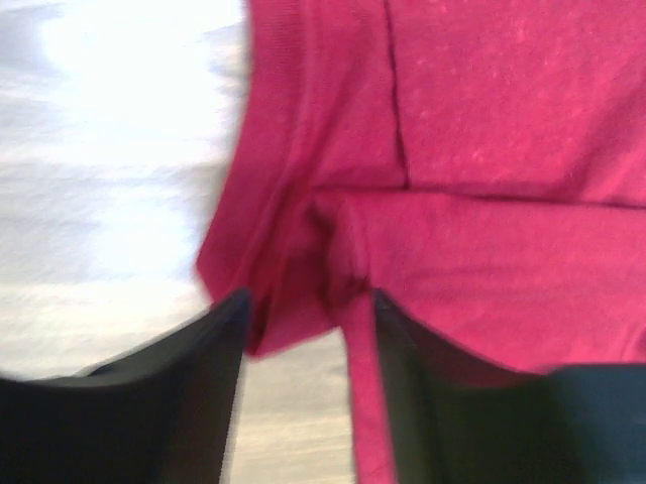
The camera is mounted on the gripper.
Depth of the surface at (345, 388) from the viewer? It's 208 mm away.
In this image, which is closer: the surface at (188, 445) or the surface at (340, 243)? The surface at (188, 445) is closer.
Estimate the real-world distance between the surface at (579, 315) and the surface at (188, 445). Just about 208 mm.
what is distance of the surface at (47, 105) to the camera That's 136 mm.
Find out if the surface at (574, 205) is farther than 100 mm from the camera
(Y/N) Y
Camera distance of the surface at (11, 281)? Maybe 158 mm.
Estimate the camera's range to the surface at (579, 315). Approximately 208 mm.
